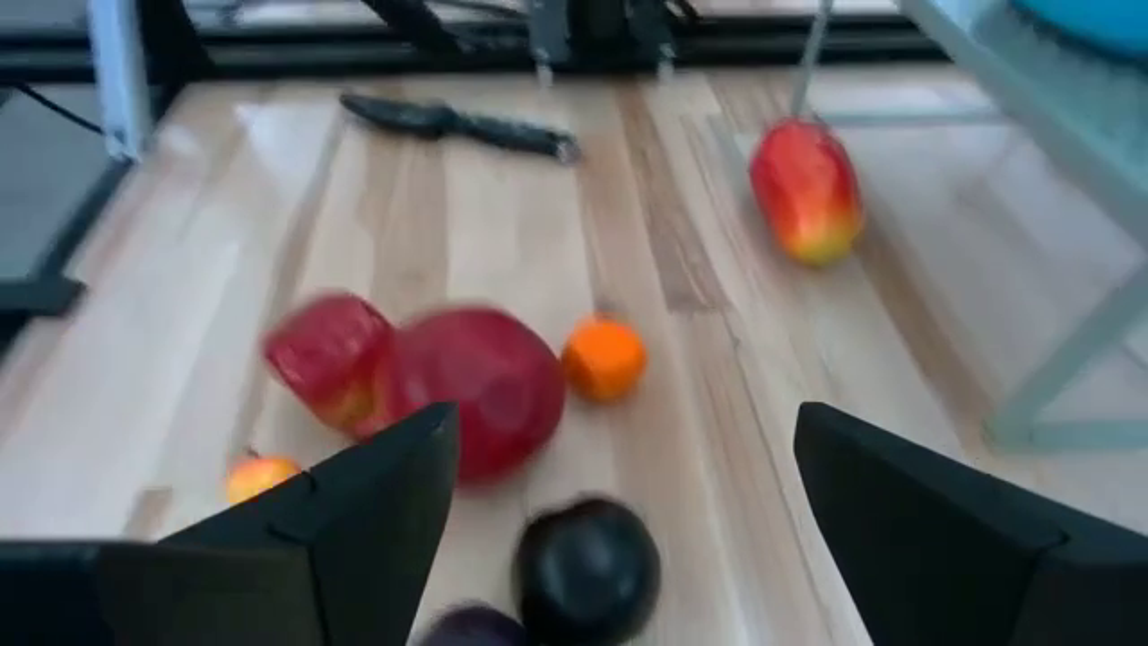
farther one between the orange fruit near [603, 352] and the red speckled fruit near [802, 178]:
red speckled fruit
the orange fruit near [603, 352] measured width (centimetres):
4.0
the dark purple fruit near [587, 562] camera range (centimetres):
20.7
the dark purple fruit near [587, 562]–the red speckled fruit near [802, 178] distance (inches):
10.3
